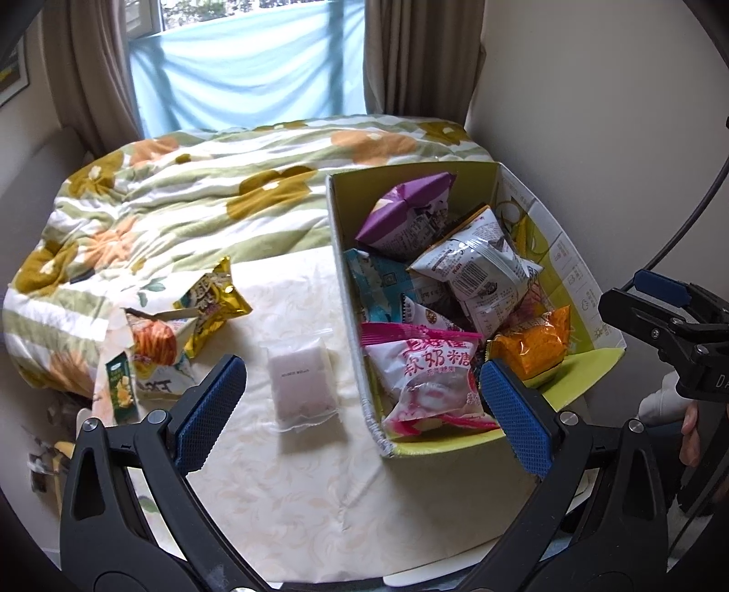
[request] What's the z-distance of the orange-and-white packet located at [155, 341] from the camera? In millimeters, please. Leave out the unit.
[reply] 234
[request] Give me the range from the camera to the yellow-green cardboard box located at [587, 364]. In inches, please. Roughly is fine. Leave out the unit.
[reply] 8
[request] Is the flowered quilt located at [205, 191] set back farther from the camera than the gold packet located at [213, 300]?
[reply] yes
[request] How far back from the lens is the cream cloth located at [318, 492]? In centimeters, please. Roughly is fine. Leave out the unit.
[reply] 22
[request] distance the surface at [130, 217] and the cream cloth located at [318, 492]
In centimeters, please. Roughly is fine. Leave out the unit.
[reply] 106
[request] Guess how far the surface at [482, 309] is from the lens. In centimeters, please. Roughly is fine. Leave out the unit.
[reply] 24
